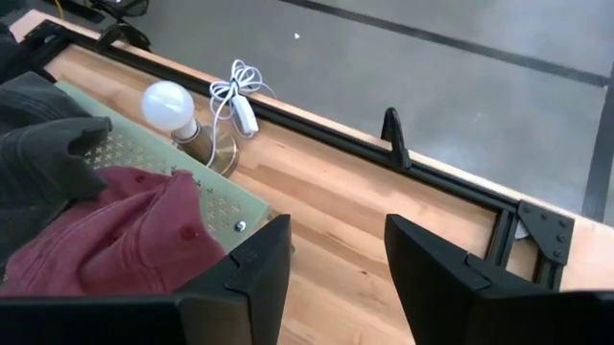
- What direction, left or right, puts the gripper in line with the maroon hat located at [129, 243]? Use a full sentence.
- To center on the maroon hat located at [129, 243], the arm must translate left.
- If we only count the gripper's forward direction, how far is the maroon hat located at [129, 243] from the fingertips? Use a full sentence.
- The along-axis distance from the fingertips to the maroon hat located at [129, 243] works out to 63 millimetres.
